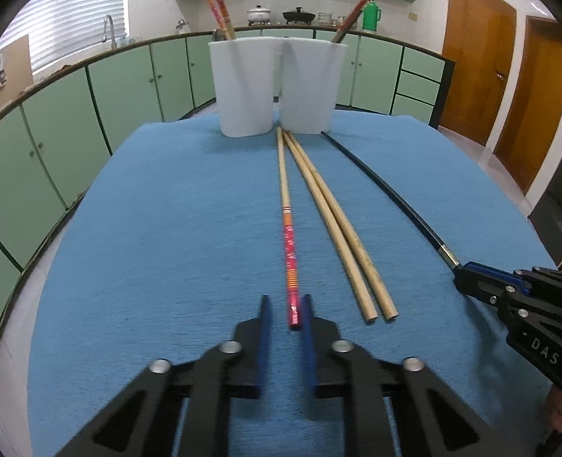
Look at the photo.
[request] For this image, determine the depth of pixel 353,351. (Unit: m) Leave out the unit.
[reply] 0.074
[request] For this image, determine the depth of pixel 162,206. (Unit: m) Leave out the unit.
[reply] 0.182
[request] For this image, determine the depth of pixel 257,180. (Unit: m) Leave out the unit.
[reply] 0.205
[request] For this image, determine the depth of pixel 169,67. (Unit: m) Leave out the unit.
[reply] 1.296
